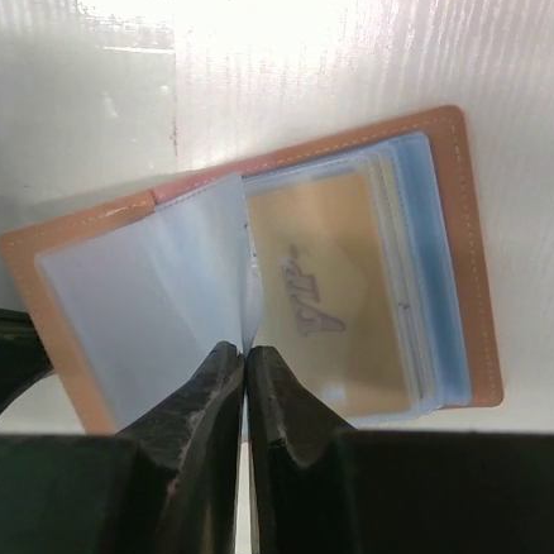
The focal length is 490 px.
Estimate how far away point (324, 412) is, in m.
0.089
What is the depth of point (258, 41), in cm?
14.9
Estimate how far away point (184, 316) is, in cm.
17.6
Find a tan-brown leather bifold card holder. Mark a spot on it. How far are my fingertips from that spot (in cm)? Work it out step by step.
Where the fingertips would meet: at (247, 357), depth ≈ 14.9 cm
Tan-brown leather bifold card holder: at (330, 249), depth ≈ 16.7 cm
Forward = object depth − fingertip depth = 16.7 − 14.9 = 1.8 cm
Right of the fingertips ≈ 2.8 cm
Down from the fingertips ≈ -3.4 cm
Total distance = √(forward² + right² + down²) = √(1.8² + 2.8² + (-3.4)²) = 4.8 cm
